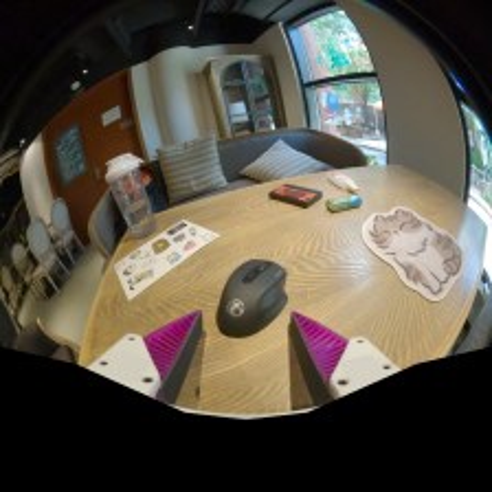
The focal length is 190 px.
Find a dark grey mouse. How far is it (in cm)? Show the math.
Location: (253, 295)
Edge pixels: (225, 286), (278, 312)
Apparent size = sqrt((278 - 225)^2 + (312 - 286)^2) = 59 px
Real size: about 7.1 cm
Depth = focal length * real size / apparent size = 190 * 7.1 / 59 = 22.9 cm
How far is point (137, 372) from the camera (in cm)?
6.4
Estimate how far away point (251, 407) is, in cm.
13.5
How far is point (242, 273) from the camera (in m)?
0.240
